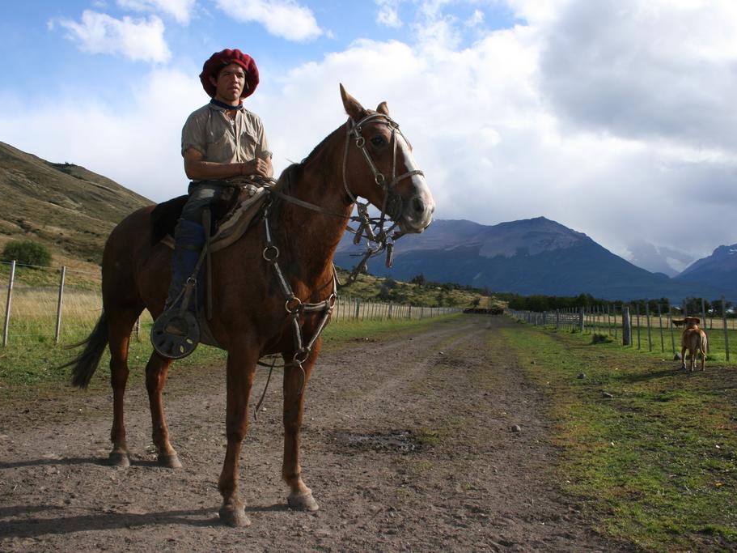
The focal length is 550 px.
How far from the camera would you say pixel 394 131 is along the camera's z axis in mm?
3963

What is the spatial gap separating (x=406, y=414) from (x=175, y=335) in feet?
15.1

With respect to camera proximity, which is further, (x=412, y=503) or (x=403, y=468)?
(x=403, y=468)

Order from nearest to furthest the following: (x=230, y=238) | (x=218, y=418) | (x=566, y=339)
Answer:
(x=230, y=238) < (x=218, y=418) < (x=566, y=339)

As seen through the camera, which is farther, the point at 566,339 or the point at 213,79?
the point at 566,339

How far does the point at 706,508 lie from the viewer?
439cm

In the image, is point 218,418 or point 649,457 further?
point 218,418

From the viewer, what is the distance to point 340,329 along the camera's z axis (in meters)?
32.1

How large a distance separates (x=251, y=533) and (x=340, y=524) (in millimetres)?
634

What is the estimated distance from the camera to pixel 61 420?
21.8 feet

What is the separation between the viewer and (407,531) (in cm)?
384

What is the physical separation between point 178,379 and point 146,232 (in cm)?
579

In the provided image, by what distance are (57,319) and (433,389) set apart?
1014 cm

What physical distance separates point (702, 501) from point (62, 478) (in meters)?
5.28

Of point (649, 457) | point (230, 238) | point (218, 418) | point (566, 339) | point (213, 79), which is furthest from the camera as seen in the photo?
point (566, 339)

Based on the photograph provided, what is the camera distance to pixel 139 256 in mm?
5407

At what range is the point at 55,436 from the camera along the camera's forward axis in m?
5.88

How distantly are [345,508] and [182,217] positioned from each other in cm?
265

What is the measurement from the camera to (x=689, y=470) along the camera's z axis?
5488 millimetres

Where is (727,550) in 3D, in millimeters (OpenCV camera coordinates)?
(2346, 1791, 3586)

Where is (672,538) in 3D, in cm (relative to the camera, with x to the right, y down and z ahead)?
(209, 180, 378)

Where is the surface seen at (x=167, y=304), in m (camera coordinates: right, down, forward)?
(-1.60, 0.22, 4.42)

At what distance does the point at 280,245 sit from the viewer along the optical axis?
4200 mm
